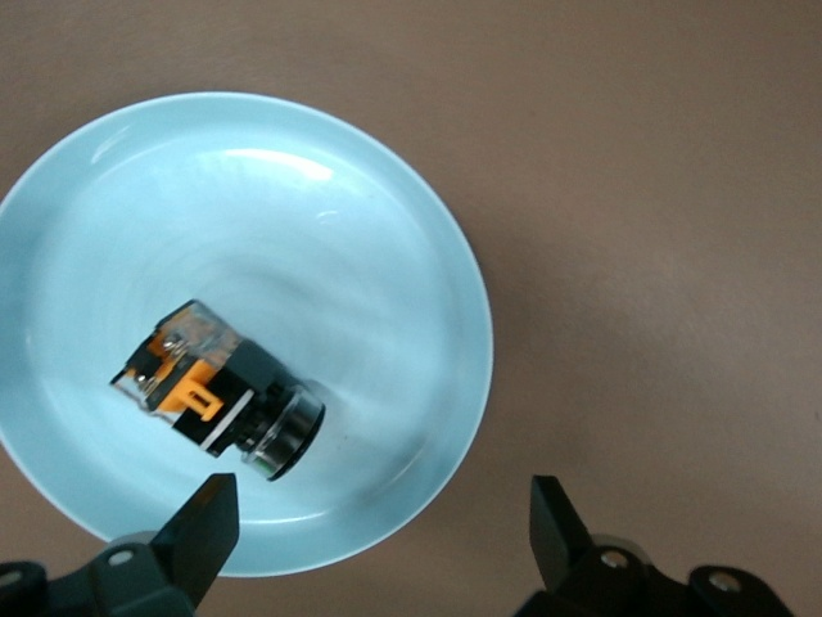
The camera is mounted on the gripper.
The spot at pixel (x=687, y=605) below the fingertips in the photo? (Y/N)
Y
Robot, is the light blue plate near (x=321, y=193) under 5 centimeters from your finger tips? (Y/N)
N
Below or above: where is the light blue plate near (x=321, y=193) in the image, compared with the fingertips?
above
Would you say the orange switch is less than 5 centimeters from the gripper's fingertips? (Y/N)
N
